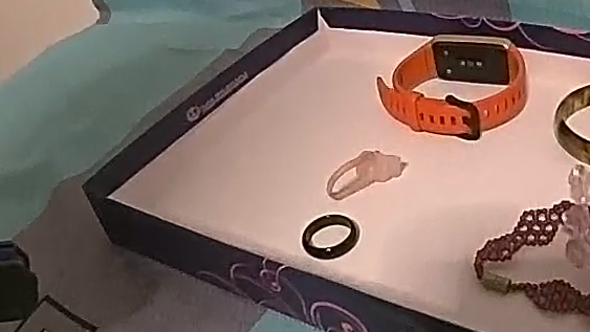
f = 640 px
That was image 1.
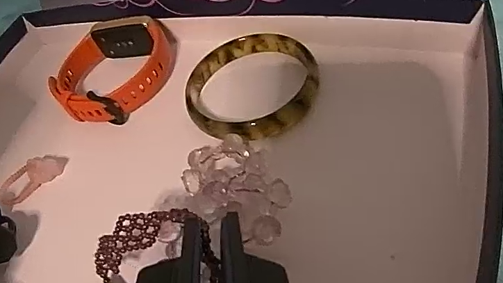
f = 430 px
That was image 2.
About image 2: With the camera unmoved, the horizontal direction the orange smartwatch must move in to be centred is right.
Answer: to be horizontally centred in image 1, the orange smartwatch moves left.
